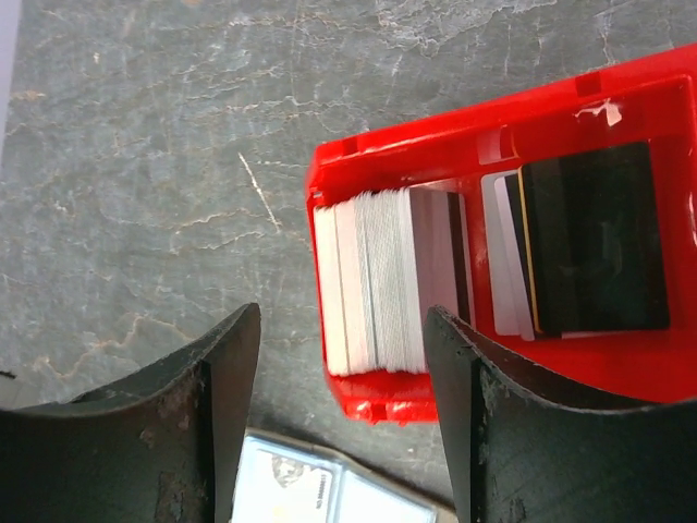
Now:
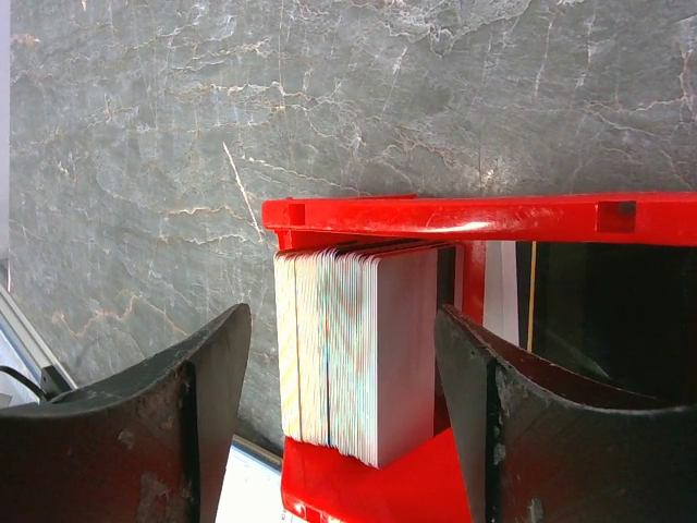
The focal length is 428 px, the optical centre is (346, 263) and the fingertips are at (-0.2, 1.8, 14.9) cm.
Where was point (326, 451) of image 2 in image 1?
[374, 374]
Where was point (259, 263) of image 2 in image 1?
[277, 252]
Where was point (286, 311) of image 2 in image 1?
[329, 252]
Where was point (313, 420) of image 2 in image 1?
[359, 345]
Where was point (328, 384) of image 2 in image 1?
[372, 303]
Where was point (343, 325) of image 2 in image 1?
[382, 249]
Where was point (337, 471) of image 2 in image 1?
[387, 384]
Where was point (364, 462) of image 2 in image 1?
[412, 371]
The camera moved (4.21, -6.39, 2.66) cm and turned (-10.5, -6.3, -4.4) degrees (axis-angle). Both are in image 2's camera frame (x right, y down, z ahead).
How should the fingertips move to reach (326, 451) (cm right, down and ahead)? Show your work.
Same point in image 1: (374, 374)
Lens distortion: small
With the camera's turn undone = (374, 374) rotated by (10.5, 6.3, 4.4) degrees = (415, 298)
Shift in y = 298 - 451 = -153 px
Pixels from centre = 298 - 263 = 35 px
Depth = (focal length * move down - pixels from centre * move ahead) / shift = (428 * (-6.39) - 35 * 2.66) / (-153) = (-2734.92 - 93.1) / (-153) = -2828.02 / (-153) = 18.5 cm
Right of the camera = (x - centre x) * depth / focal length = (326 - 346) * 18.5 / 428 = -0.9 cm
Down from the camera = (y - centre y) * depth / focal length = (451 - 263) * 18.5 / 428 = 8.1 cm
Offset = (right, down, depth) - fingertips = (-0.9, 8.1, 18.5) - (-0.2, 1.8, 14.9) = (-0.7, 6.3, 3.6) cm
Would the fingertips close on that exact spot? no
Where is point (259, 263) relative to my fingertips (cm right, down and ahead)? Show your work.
Same point in image 1: (277, 252)
Lens distortion: small
With the camera's turn undone = (277, 252) rotated by (10.5, 6.3, 4.4) degrees = (328, 169)
Shift in y = 169 - 263 = -94 px
Pixels from centre = 169 - 263 = -94 px
Depth = (focal length * move down - pixels from centre * move ahead) / shift = (428 * (-6.39) - (-94) * 2.66) / (-94) = (-2734.92 - (-250.04)) / (-94) = -2484.88 / (-94) = 26.4 cm
Right of the camera = (x - centre x) * depth / focal length = (259 - 346) * 26.4 / 428 = -5.4 cm
Down from the camera = (y - centre y) * depth / focal length = (263 - 263) * 26.4 / 428 = 0.0 cm
Offset = (right, down, depth) - fingertips = (-5.4, 0.0, 26.4) - (-0.2, 1.8, 14.9) = (-5.2, -1.8, 11.5) cm
Would the fingertips close on that exact spot? no
